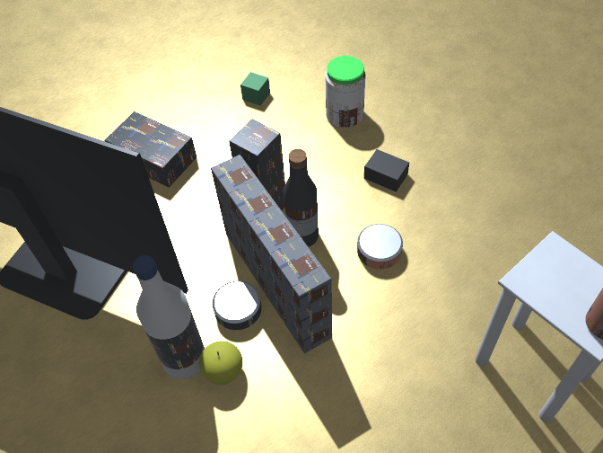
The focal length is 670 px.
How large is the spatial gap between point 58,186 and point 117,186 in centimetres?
13.7

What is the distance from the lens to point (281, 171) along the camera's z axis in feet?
4.105

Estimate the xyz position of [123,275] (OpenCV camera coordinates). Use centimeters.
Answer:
(-33.3, 9.2, 125.7)

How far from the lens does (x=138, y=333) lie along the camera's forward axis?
3.907ft

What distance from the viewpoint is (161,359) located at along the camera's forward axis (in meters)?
1.091

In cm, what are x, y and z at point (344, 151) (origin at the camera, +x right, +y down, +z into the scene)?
(9.1, -16.0, 142.2)

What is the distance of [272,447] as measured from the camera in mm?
1062

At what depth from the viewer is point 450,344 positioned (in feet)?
3.777

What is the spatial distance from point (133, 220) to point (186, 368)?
273 millimetres

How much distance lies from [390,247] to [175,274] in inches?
15.72

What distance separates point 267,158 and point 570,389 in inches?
24.20

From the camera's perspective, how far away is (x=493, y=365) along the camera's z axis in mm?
1126

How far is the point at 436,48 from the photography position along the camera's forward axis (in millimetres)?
1602

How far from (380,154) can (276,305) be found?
1.305 feet

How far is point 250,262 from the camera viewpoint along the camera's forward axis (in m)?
1.208

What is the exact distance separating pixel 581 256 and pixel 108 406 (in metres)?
0.783

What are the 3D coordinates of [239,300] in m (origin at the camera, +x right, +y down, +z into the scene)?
(-0.110, 0.131, 1.180)

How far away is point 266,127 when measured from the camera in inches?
46.71
